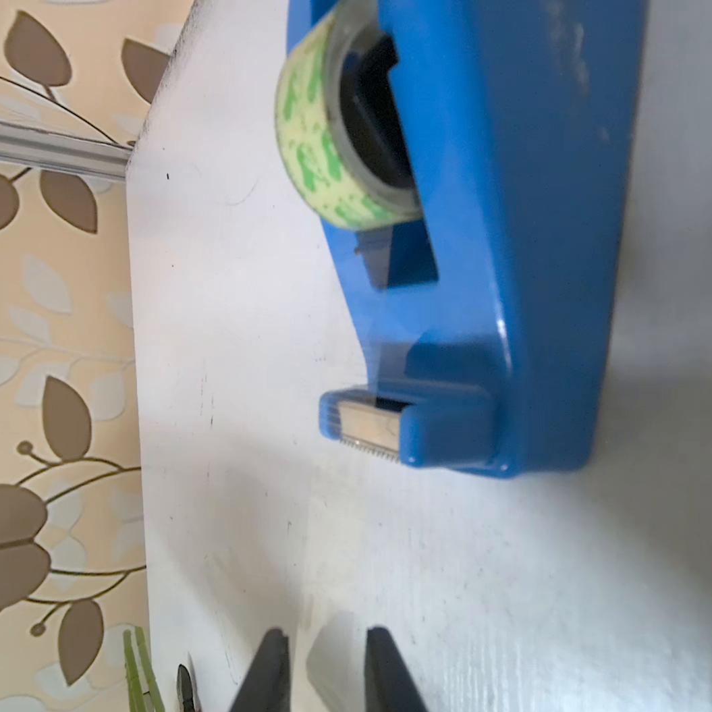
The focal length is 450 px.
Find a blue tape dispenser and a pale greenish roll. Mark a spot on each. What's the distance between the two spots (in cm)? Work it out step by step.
Blue tape dispenser: at (457, 111), depth ≈ 7.3 cm
Pale greenish roll: at (335, 192), depth ≈ 8.7 cm
Difference in the image plane ≈ 2.0 cm
Depth difference = 8.7 - 7.3 = 1.4 cm
Distance = sqrt(difference in the image plane^2 + depth difference^2) = sqrt(2.0^2 + 1.4^2) = 2.4 cm
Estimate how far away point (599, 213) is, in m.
0.085
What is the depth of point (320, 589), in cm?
20.2
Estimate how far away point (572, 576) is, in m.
0.105
